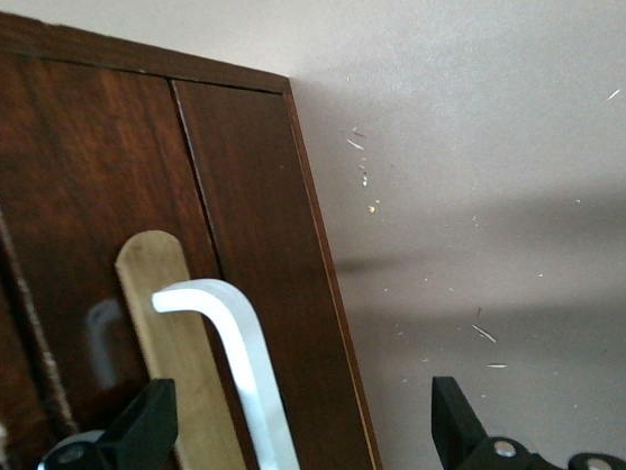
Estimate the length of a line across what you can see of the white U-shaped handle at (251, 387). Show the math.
Physical span ~ 7.7 cm
Opposite edges: (187, 281), (299, 466)
Span in the image = sqrt((299 - 187)**2 + (466 - 281)**2) = 216 px
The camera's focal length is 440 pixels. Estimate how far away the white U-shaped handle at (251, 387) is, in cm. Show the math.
Depth = focal length * physical span / span in the image = 440 * 7.7 / 216 = 15.7 cm
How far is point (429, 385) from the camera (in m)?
0.289
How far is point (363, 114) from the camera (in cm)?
26.7
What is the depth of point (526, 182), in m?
0.242
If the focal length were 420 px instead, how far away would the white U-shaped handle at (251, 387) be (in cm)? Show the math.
Depth = focal length * physical span / span in the image = 420 * 7.7 / 216 = 15.0 cm
